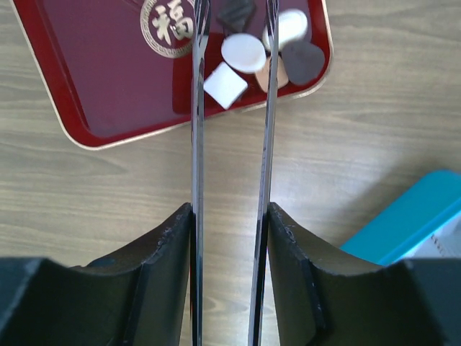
tool tip to the red tray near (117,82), distance please
Answer: 18.1 cm
How far past the fingertips, in the pointing direction, is the chocolate near (303,58)?
Answer: 12.6 cm
The chocolate near (303,58) is to the right of the end effector, true? True or false?
Answer: True
